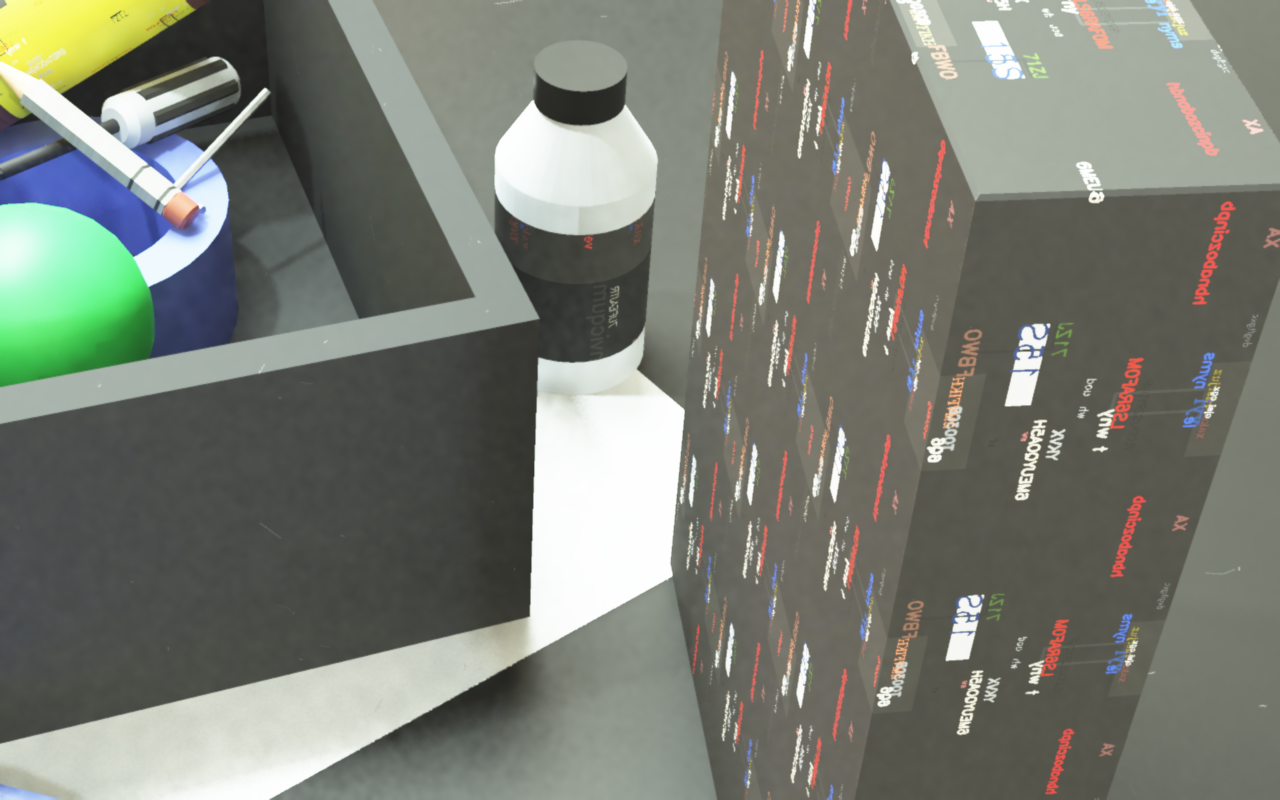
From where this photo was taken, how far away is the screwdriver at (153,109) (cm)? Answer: 72
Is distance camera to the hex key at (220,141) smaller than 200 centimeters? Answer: yep
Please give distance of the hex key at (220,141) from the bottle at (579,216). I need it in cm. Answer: 14
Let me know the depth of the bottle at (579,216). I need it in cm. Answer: 67
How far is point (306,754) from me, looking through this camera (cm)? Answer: 60
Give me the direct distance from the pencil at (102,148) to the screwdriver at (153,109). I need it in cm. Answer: 4
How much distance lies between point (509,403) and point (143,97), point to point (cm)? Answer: 22
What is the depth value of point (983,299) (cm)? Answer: 34
